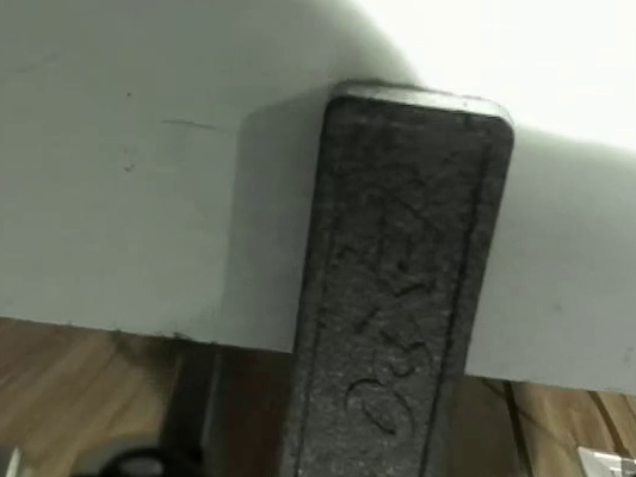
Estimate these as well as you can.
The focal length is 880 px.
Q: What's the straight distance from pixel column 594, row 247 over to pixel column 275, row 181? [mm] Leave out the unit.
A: 99
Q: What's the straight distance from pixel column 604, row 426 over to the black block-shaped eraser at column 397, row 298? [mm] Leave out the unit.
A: 807
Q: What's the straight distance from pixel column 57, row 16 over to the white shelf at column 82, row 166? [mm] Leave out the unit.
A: 46
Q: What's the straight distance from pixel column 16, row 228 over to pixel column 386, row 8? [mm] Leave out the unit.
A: 138
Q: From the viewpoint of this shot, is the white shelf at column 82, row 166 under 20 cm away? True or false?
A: False.
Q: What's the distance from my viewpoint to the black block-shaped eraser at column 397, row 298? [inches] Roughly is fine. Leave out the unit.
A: 9
